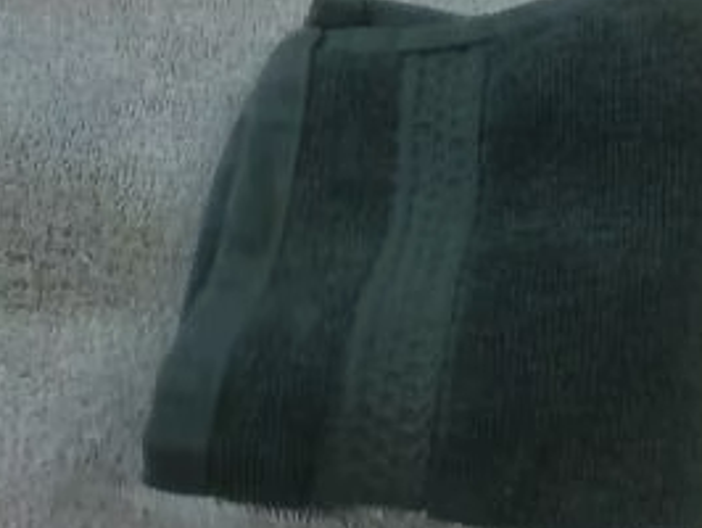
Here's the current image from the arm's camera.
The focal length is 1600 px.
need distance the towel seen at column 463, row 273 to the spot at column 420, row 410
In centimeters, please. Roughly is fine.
around 4 centimeters
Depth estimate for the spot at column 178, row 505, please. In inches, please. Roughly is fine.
around 17 inches
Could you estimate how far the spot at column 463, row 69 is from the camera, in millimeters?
around 457 millimeters
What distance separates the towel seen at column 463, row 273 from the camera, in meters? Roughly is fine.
around 0.44 meters
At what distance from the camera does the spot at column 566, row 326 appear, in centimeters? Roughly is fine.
around 42 centimeters
